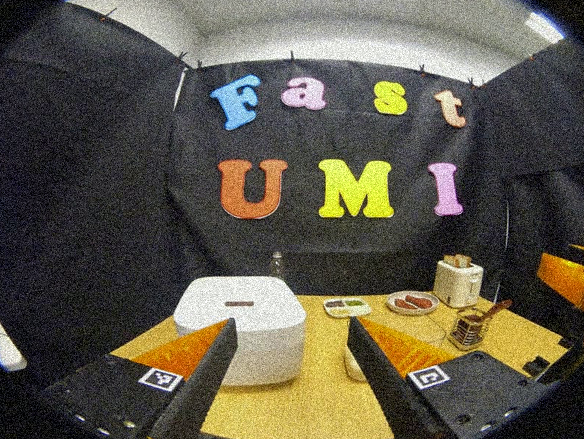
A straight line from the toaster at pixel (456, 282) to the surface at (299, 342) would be 61.6 centimetres long.
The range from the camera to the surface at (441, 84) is 90.8 centimetres.
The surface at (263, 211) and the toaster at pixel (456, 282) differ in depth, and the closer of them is the toaster at pixel (456, 282).
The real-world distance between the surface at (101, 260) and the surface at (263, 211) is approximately 73.6 centimetres.
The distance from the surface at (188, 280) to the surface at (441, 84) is 180.5 centimetres.
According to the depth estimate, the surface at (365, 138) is 99.6 centimetres from the camera.
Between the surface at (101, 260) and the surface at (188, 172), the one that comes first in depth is the surface at (101, 260).
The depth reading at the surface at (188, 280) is 105.2 centimetres.
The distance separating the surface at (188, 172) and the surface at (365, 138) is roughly 85.1 centimetres.
